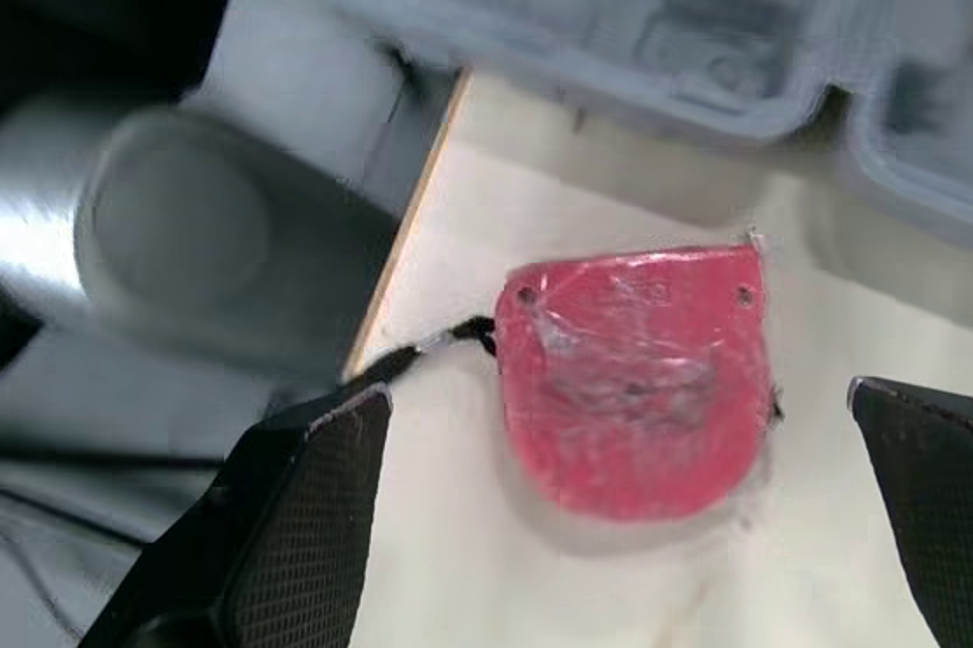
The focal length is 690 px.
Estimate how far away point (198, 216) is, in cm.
22.8
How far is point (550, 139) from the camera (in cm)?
15.6
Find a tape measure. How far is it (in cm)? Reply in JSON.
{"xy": [634, 375], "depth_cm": 14.1}
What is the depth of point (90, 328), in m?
0.224
